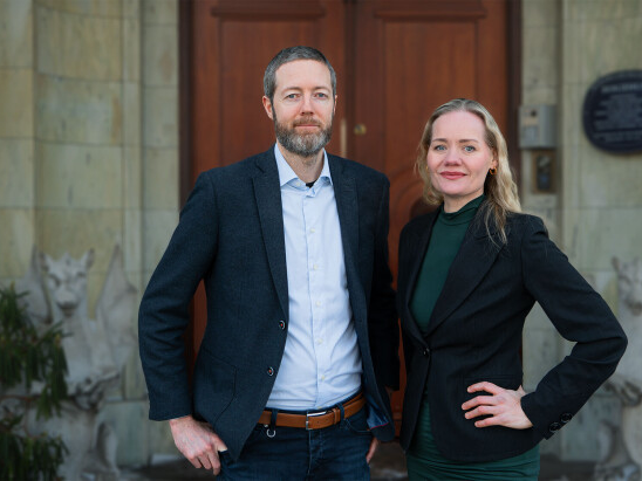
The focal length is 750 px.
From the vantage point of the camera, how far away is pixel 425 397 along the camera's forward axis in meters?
1.97

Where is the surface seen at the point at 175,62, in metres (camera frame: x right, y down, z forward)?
(-0.87, -1.07, 4.50)

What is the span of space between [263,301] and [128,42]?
292cm

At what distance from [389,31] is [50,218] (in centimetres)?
226

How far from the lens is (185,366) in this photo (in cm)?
204

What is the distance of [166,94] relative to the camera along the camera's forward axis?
4510 millimetres

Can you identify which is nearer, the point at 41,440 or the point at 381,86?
the point at 41,440

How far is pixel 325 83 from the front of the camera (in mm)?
2026

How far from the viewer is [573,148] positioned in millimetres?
4340

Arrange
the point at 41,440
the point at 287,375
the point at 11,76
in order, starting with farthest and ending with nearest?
the point at 11,76, the point at 41,440, the point at 287,375

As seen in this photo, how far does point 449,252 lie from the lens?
78.7 inches

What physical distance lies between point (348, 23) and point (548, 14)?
3.95 ft

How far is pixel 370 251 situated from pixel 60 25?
2.95 metres

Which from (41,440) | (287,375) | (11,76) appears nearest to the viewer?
(287,375)

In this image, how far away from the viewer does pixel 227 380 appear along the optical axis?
201 cm

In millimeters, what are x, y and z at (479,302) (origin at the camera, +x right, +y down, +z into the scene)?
(402, 157, 1877)

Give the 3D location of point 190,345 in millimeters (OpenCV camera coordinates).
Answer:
(-791, 639, 4549)

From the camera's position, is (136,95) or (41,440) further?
(136,95)

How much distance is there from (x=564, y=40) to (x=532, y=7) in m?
0.30

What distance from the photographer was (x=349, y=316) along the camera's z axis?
2.10 m

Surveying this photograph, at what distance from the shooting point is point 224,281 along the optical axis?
203 cm

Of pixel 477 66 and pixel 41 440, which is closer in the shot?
pixel 41 440

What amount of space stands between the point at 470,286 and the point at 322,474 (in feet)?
2.24
